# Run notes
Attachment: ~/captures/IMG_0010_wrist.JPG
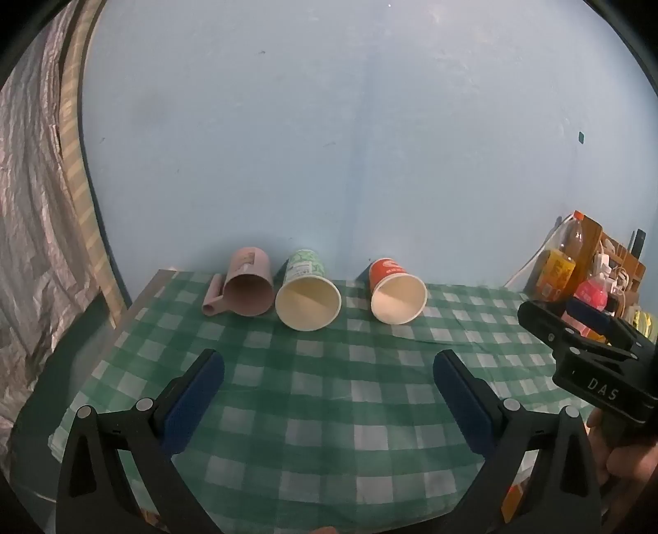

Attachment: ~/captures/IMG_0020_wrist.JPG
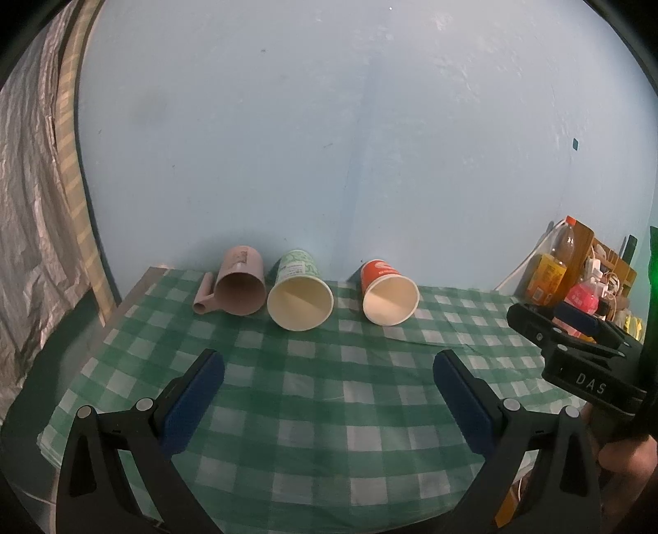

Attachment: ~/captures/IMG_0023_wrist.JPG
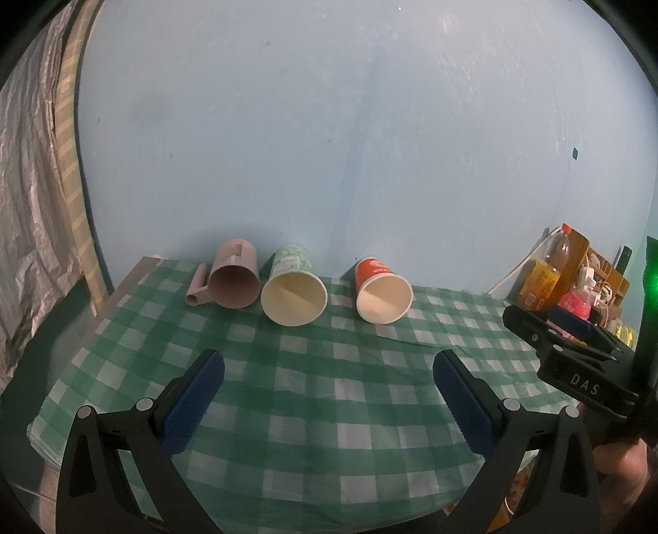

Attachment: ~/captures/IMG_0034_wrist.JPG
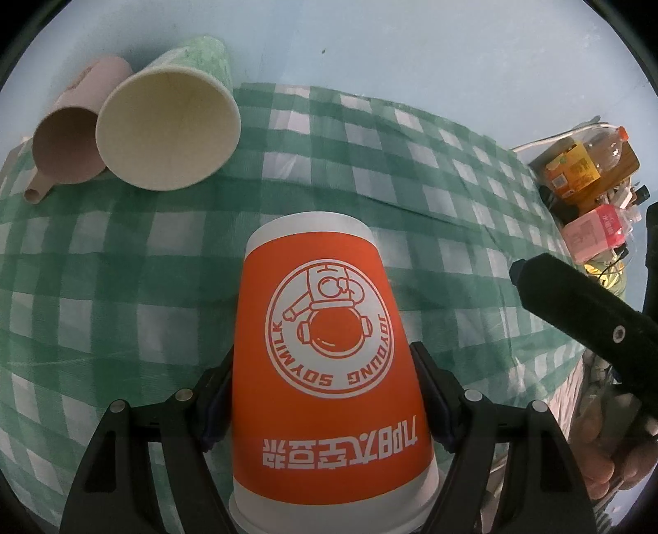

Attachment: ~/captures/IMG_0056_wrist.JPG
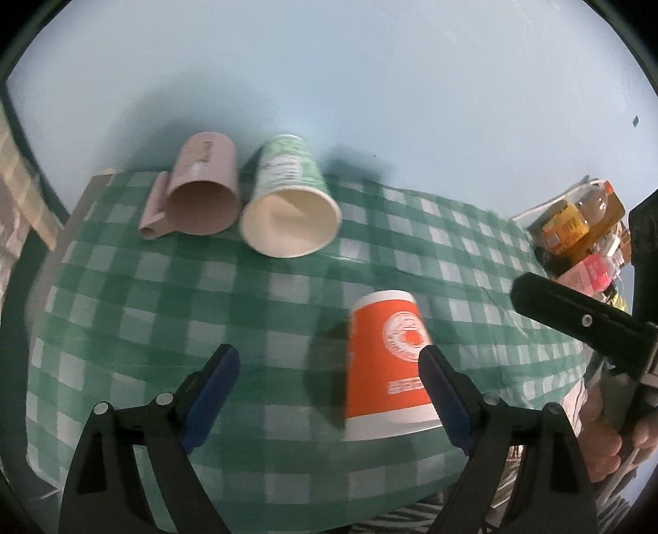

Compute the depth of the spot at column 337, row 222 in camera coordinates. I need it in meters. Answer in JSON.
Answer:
{"result_m": 0.218}
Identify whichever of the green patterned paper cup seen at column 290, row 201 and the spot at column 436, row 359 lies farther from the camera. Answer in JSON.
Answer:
{"result": "green patterned paper cup seen at column 290, row 201"}
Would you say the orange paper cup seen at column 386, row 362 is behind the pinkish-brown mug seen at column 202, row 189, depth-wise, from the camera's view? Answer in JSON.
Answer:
{"result": false}
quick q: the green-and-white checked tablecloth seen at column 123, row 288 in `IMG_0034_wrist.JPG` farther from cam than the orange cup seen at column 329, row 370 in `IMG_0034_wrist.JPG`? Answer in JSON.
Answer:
{"result": true}
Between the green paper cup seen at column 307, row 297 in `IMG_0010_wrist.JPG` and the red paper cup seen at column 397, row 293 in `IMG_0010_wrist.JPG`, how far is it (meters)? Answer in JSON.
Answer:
{"result_m": 0.138}
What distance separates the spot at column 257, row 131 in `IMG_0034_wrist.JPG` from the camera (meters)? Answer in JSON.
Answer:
{"result_m": 0.171}
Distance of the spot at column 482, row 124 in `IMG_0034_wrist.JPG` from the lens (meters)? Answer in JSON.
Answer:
{"result_m": 0.275}
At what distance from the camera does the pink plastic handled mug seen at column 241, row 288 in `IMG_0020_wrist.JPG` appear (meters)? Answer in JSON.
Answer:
{"result_m": 0.370}
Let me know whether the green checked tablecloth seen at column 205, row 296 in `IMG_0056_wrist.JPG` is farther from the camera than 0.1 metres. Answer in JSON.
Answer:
{"result": true}
